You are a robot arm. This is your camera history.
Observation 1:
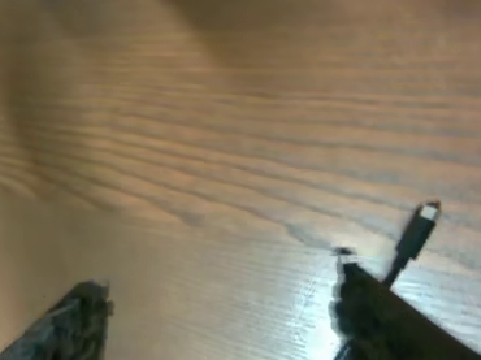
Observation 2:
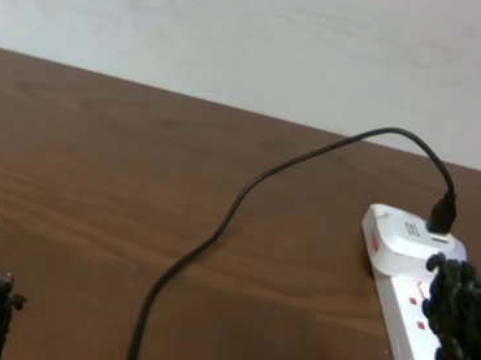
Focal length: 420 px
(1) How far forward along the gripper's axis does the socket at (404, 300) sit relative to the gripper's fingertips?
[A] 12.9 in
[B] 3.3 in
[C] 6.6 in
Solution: C
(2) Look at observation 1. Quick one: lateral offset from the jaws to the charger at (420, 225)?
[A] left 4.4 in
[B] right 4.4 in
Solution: B
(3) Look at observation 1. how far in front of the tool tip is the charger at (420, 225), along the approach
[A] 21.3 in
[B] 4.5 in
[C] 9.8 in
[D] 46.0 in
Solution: B
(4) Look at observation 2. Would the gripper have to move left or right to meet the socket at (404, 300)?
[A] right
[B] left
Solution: A
